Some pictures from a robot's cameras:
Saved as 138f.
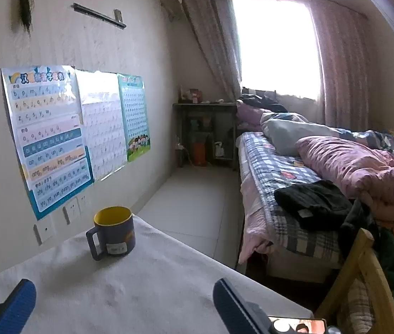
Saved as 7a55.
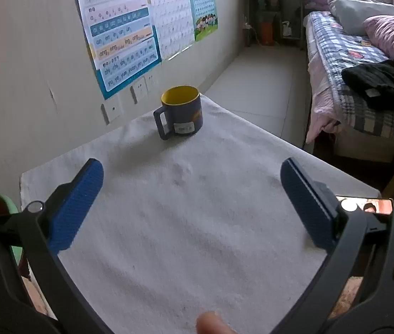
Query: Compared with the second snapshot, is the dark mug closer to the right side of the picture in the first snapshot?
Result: no
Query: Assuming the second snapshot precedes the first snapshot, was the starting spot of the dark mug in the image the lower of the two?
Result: no
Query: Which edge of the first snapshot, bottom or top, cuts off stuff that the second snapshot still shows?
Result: bottom
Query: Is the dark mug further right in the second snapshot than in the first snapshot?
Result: yes
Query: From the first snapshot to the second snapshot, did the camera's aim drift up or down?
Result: down
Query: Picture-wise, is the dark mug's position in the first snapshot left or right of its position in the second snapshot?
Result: left
